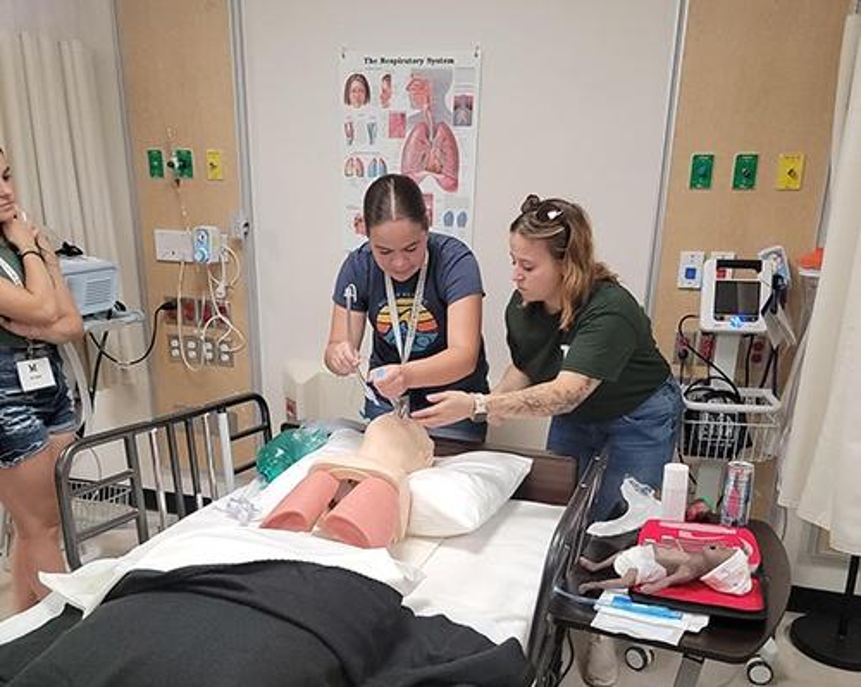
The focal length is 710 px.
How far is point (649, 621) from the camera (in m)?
1.233
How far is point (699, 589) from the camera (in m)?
1.328
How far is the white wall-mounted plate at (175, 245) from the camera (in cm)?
291.6
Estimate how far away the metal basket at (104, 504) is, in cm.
279.2
